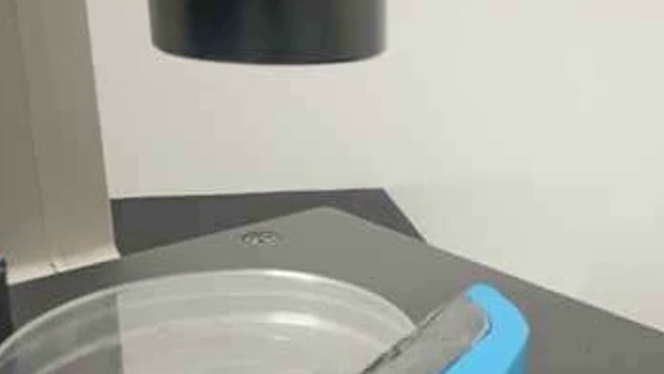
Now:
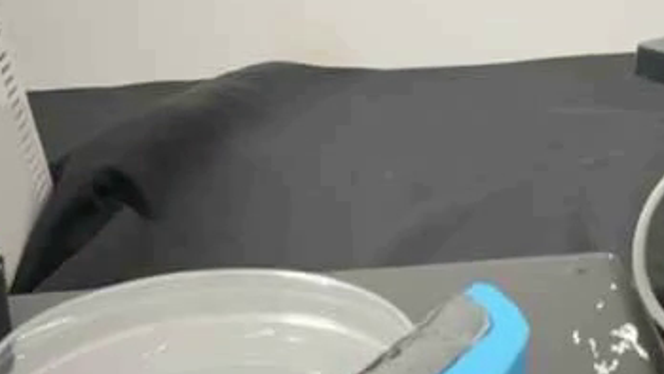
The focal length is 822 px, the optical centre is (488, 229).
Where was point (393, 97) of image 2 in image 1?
out of view
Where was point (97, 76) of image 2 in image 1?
out of view
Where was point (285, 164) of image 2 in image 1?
out of view
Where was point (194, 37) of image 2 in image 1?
out of view
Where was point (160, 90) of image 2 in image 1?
out of view
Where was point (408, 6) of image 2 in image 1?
out of view
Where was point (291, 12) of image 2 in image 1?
out of view
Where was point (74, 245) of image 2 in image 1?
out of view
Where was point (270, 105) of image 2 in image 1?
out of view
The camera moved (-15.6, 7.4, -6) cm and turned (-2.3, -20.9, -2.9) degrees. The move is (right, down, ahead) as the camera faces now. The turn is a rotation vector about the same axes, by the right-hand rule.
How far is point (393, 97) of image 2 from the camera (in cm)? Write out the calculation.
In image 1: out of view, so can't triangulate
Depth by eye ≈ 85.2 cm
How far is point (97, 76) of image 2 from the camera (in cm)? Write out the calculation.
In image 1: out of view, so can't triangulate
Depth by eye ≈ 98.8 cm
